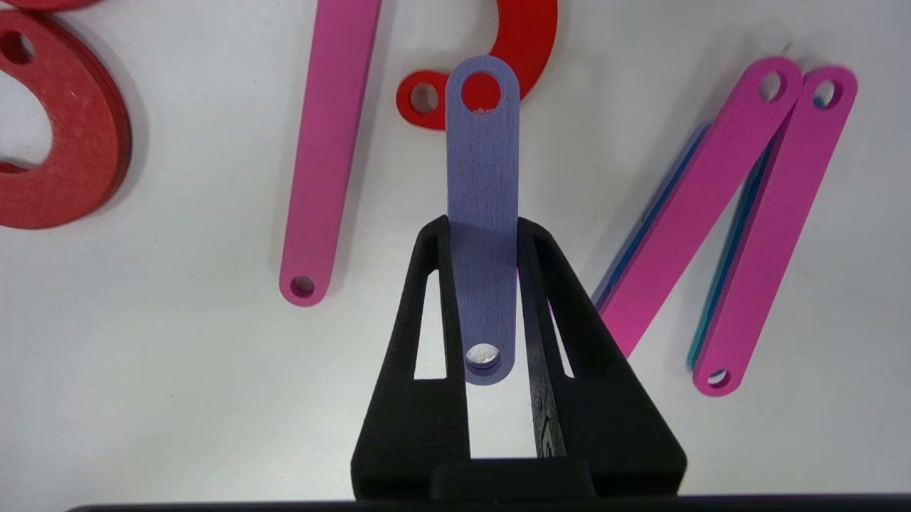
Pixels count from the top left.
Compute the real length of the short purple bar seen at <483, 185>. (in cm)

About 8.8 centimeters, I think.

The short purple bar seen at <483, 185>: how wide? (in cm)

Just about 1.8 centimeters.

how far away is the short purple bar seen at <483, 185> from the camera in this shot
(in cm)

Around 11.7 centimeters.

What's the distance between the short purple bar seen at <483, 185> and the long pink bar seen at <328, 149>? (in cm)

~6.4 centimeters

